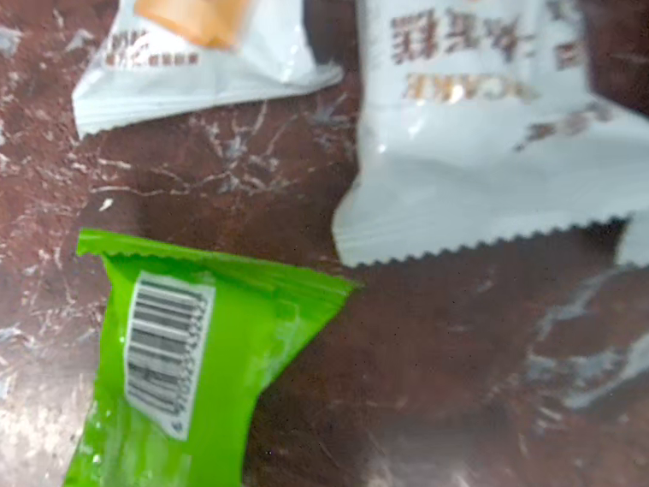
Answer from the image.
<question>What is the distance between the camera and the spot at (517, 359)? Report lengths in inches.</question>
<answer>5.3 inches.</answer>
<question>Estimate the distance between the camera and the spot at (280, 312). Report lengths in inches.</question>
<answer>4.3 inches.</answer>
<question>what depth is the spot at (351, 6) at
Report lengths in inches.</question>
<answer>4.9 inches.</answer>
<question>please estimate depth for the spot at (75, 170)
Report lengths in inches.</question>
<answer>4.7 inches.</answer>
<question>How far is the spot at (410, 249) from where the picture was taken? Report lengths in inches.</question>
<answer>4.7 inches.</answer>
